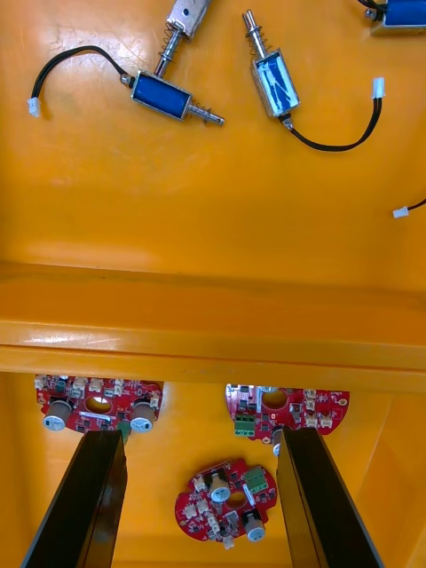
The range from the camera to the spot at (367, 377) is 19.0 cm.
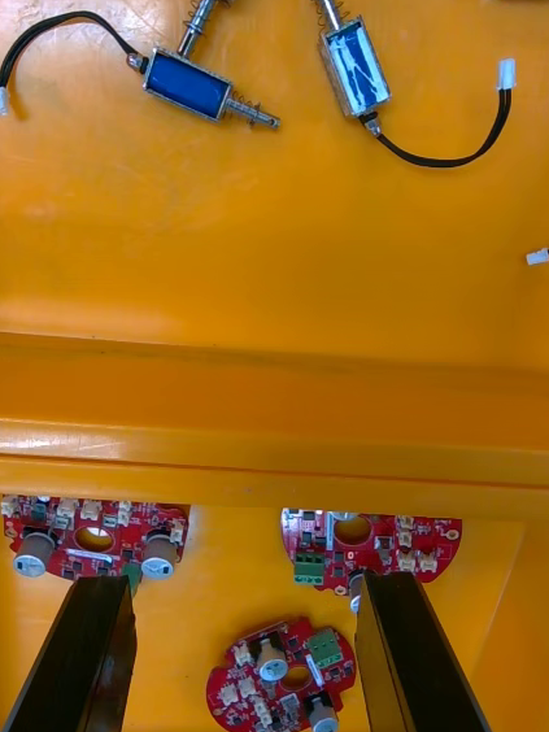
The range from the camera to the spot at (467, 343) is 24.0 cm.
